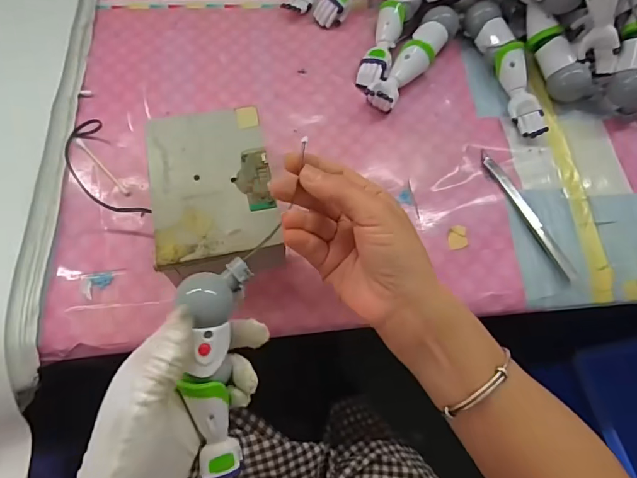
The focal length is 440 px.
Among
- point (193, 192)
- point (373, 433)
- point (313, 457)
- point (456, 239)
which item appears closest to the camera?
point (193, 192)

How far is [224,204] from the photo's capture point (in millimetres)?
321

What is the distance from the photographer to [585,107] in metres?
0.438

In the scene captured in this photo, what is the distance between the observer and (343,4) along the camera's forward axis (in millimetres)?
437

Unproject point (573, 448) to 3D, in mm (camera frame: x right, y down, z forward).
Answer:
(171, 141, 313)

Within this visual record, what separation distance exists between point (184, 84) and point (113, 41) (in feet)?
0.305

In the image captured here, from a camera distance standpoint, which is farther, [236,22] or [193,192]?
[236,22]

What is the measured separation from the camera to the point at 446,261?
1.246ft

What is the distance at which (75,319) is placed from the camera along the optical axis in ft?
1.094

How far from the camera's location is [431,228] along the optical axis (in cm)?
38.5

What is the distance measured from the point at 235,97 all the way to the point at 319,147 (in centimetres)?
9.7

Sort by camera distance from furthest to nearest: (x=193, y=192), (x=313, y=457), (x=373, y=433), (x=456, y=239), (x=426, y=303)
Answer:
(x=373, y=433)
(x=313, y=457)
(x=456, y=239)
(x=193, y=192)
(x=426, y=303)

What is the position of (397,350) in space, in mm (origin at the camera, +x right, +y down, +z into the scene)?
(50, 72, 293)

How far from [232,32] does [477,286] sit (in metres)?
0.345

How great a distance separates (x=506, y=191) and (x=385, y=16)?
0.689ft

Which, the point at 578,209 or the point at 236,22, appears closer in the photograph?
the point at 578,209

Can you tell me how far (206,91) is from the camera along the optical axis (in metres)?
0.415

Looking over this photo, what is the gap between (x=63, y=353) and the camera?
332 mm

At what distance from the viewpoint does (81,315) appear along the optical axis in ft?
1.100

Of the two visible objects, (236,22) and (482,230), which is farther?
(236,22)

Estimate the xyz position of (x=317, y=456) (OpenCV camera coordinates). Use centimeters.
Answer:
(-0.3, 21.6, 44.5)

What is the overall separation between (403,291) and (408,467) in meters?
0.290

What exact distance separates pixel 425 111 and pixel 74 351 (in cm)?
37.9
